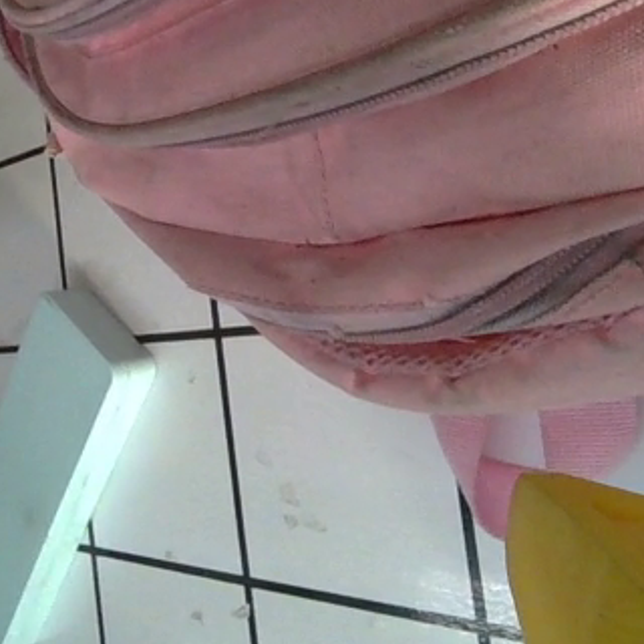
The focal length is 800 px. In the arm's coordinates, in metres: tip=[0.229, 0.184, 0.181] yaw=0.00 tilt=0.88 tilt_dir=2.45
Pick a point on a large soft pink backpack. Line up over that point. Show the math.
Large soft pink backpack: pixel (451, 49)
Going straight down, the gripper lands at: (563, 403)
Error right in the image ≈ -0.008 m
Error up in the image ≈ 0.072 m
Image right, in the arm's axes = (cos(yaw), sin(yaw)) = (cos(0.00), sin(0.00)) = (1.000, 0.000)
Image up, in the arm's axes = (-sin(yaw), cos(yaw)) = (0.000, 1.000)
Move = error right × image right + error up × image up = -0.008 × (1.000, 0.000) + 0.072 × (0.000, 1.000) = (-0.008, 0.072) m
New position = tip + move = (0.229, 0.184) + (-0.008, 0.072) = (0.221, 0.256) m
Distance to move = √((-0.008)² + 0.072²) = 0.072 m
Lined up before moving (within 0.02 m)? 0.072 ≥ 0.02, so no
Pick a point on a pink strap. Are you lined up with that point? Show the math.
Pink strap: pixel (590, 437)
Going straight down, the gripper lands at: (563, 403)
Error right in the image ≈ -0.017 m (as if seen from straight overhead; perspective puts the point's pixel right of the landing spot)
Error up in the image ≈ -0.020 m
Image right, in the arm's axes = (cos(yaw), sin(yaw)) = (cos(0.00), sin(0.00)) = (1.000, 0.000)
Image up, in the arm's axes = (-sin(yaw), cos(yaw)) = (0.000, 1.000)
Move = error right × image right + error up × image up = -0.017 × (1.000, 0.000) + (-0.020) × (0.000, 1.000) = (-0.017, -0.020) m
New position = tip + move = (0.229, 0.184) + (-0.017, -0.020) = (0.212, 0.164) m
Distance to move = √((-0.017)² + (-0.020)²) = 0.026 m
Lined up (within 0.02 m)? 0.026 ≥ 0.02, so no
